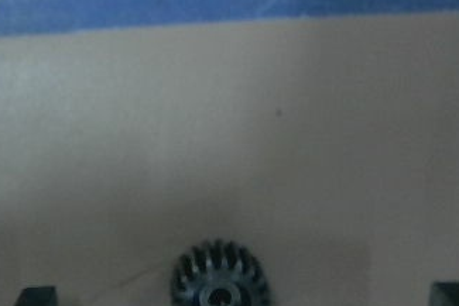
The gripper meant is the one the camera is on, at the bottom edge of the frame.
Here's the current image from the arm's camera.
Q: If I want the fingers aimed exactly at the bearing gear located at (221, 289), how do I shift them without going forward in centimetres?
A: 0.5 cm left / 0.8 cm up
